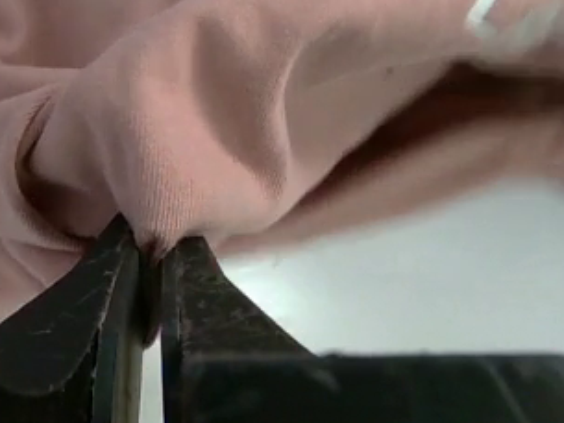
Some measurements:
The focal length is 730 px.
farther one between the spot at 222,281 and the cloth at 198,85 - The cloth at 198,85.
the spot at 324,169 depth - 17.7 cm.
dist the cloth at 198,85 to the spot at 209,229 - 2.8 cm.
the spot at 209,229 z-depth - 13.7 cm.
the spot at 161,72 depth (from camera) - 13.6 cm.
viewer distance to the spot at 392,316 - 67.6 cm.
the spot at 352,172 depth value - 19.3 cm.
